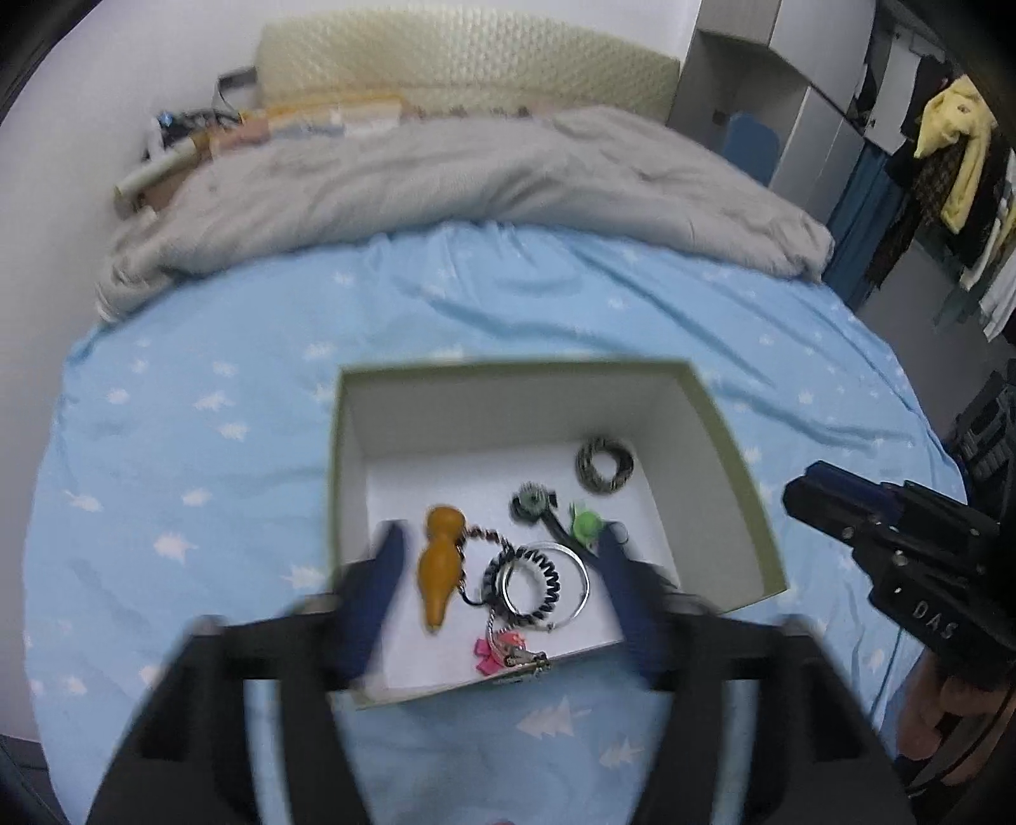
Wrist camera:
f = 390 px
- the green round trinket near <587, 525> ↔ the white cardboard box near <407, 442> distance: 15.0 cm
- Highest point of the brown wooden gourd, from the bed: 2.2 cm
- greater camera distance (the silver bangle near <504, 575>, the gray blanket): the gray blanket
